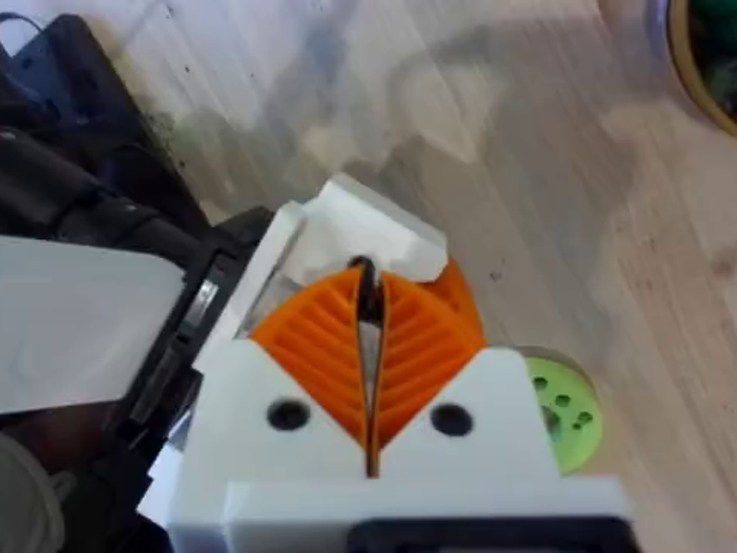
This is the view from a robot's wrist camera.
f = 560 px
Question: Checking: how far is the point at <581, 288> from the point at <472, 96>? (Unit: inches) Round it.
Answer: 6 inches

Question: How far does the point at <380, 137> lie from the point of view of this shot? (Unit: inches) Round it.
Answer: 15 inches

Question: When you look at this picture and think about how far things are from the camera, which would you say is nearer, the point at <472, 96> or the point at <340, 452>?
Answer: The point at <340, 452>

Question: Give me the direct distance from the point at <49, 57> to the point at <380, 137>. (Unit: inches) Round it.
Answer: 10 inches

